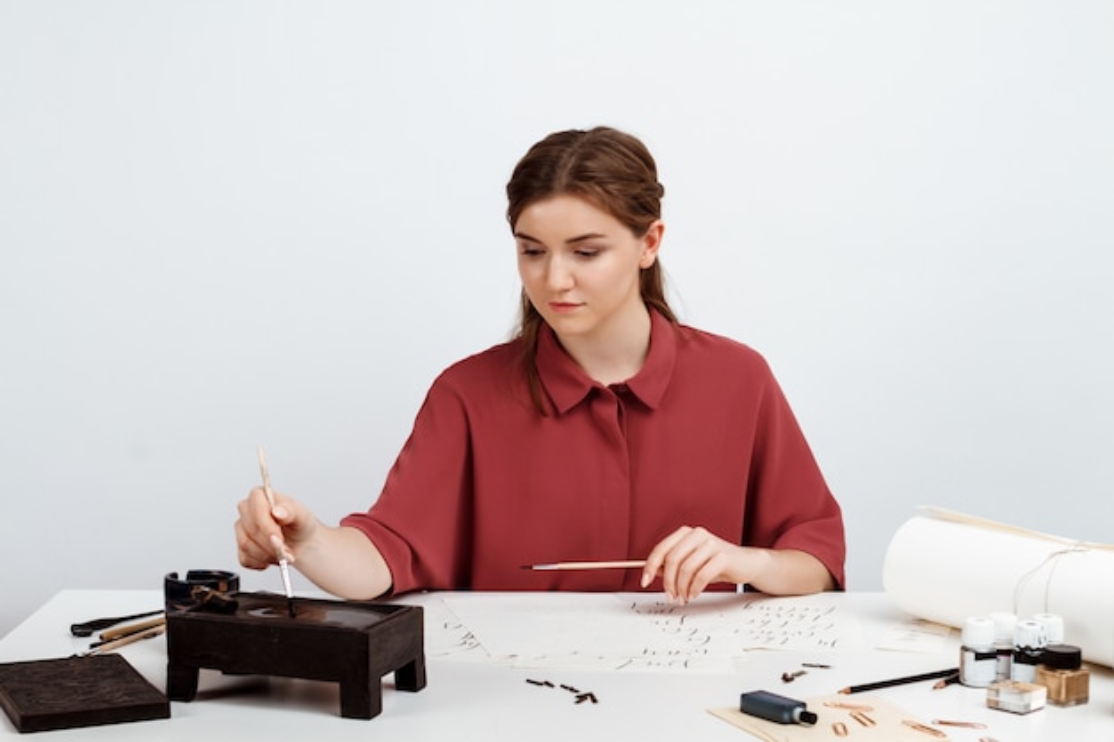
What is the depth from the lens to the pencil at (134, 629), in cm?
242.7
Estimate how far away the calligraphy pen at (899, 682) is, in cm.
225.7
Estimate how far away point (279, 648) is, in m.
2.184
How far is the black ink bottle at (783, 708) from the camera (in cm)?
212.5
